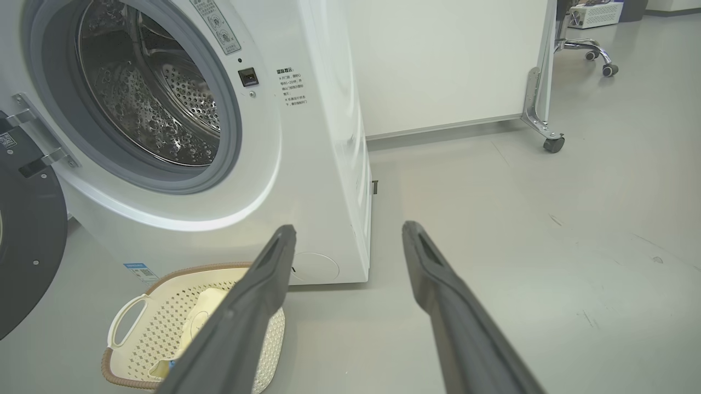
Given the spot at pixel (x=608, y=371) and the spot at pixel (x=66, y=191), return the one closer to the camera. Format: JSON Answer: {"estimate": "spot at pixel (x=608, y=371)"}
In terms of distance from the camera, does the spot at pixel (x=445, y=59) exceed the machine at (x=322, y=164)? Format: JSON Answer: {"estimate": true}
Calculate the distance from the machine at (x=322, y=164) to the spot at pixel (x=445, y=59). [centimeters] Format: JSON Answer: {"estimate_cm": 68.9}
I need to know which is nearer the camera, the spot at pixel (x=67, y=20) or the spot at pixel (x=614, y=58). Format: JSON Answer: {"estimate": "spot at pixel (x=67, y=20)"}
i need the depth for the spot at pixel (x=642, y=284)
[centimeters] Format: JSON Answer: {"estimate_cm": 47.0}
What's the depth to the spot at pixel (x=413, y=337) in centimeters? Format: JSON Answer: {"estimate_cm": 48.6}
